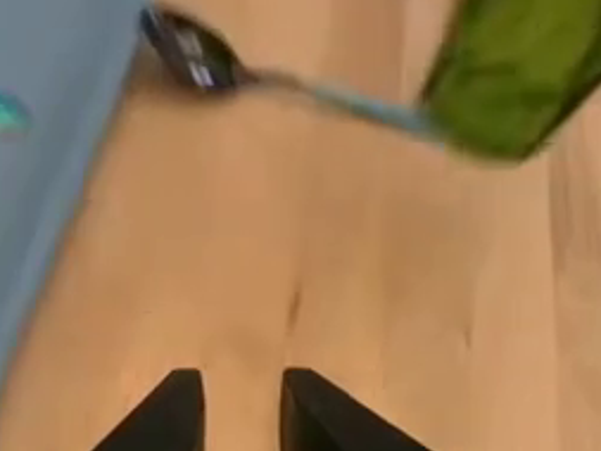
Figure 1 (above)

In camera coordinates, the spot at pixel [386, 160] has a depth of 43.5cm.
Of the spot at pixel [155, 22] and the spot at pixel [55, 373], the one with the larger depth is the spot at pixel [155, 22].
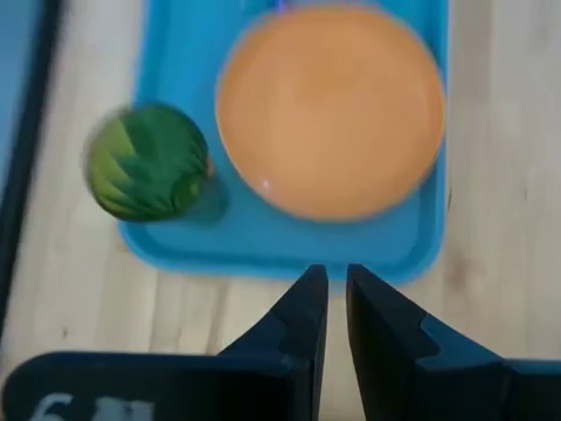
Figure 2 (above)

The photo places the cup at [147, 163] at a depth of 29.4cm.
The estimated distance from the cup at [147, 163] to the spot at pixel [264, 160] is 16.4cm.
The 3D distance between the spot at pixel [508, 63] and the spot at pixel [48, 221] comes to 59.6cm.
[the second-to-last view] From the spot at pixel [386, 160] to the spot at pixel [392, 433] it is 35.5cm.
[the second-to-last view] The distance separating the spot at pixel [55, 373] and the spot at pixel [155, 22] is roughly 18.8cm.
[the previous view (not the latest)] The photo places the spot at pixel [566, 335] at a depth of 42.4cm.
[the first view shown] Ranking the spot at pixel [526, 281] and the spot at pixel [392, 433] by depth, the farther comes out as the spot at pixel [526, 281].
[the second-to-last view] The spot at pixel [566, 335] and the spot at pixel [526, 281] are 3.4cm apart.
